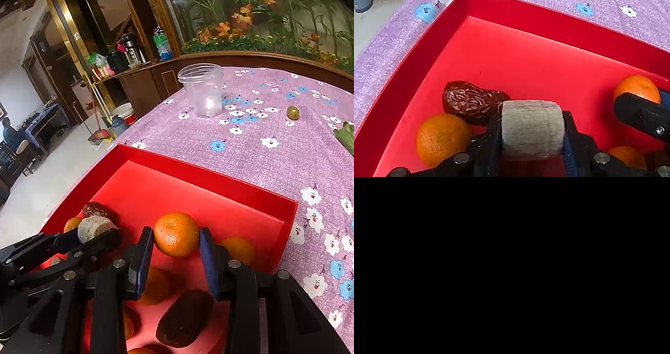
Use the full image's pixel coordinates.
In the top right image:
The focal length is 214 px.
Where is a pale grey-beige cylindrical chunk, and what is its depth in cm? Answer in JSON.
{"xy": [532, 129], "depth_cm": 9.6}
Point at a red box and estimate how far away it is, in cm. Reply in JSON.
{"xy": [567, 22], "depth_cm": 18.1}
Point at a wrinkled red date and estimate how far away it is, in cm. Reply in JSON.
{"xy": [473, 101], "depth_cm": 12.1}
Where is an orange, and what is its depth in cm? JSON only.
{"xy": [635, 86], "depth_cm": 12.7}
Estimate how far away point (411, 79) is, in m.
0.129
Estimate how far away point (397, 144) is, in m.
0.112
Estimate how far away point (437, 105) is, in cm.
13.7
